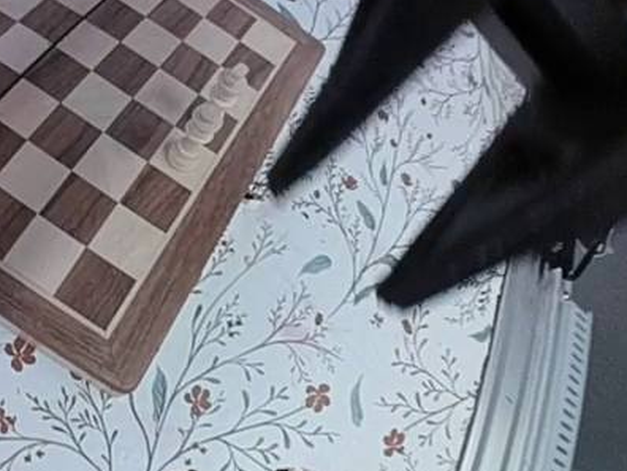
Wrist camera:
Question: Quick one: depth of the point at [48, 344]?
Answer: 22.2 centimeters

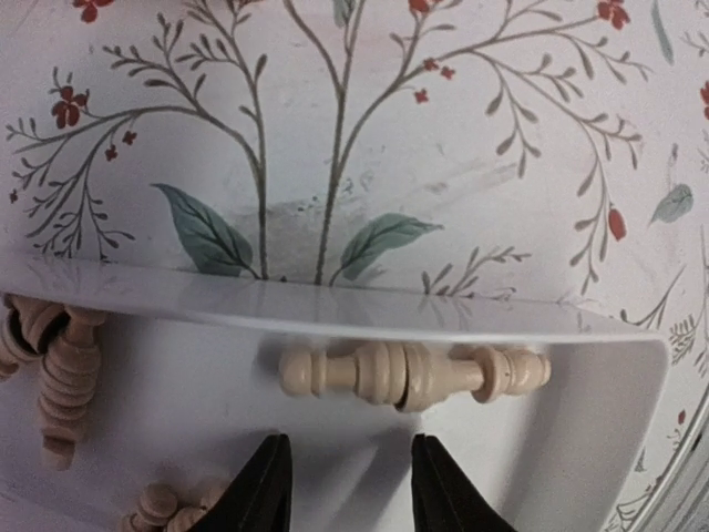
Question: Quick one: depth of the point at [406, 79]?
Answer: 8.8 centimeters

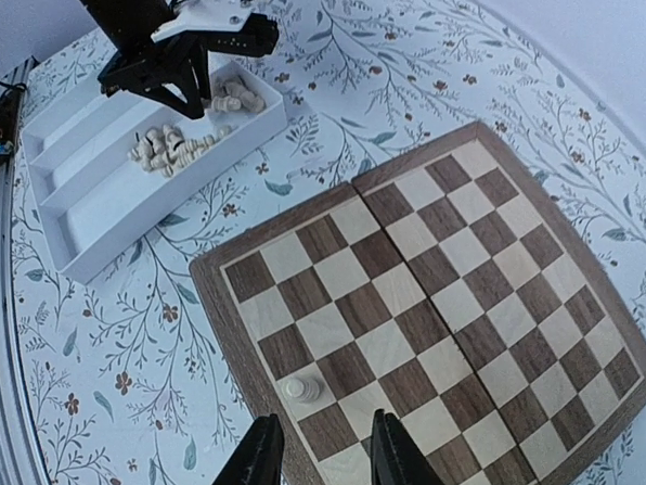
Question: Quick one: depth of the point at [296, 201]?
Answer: 31.7 centimeters

